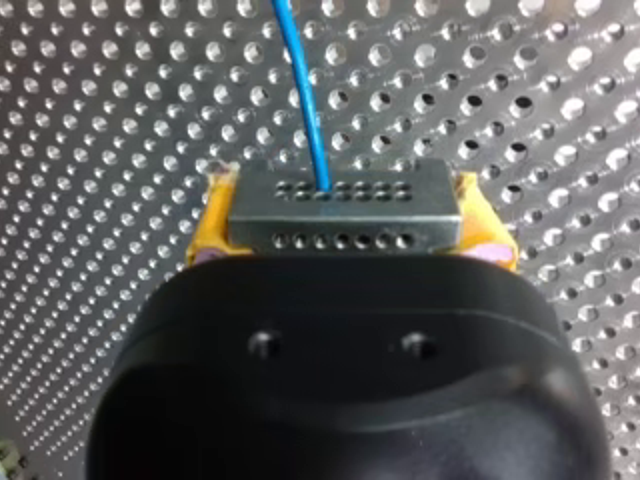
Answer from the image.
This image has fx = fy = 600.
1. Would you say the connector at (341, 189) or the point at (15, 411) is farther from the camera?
The point at (15, 411)
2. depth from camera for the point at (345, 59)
10 inches
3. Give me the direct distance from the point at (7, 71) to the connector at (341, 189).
12 inches
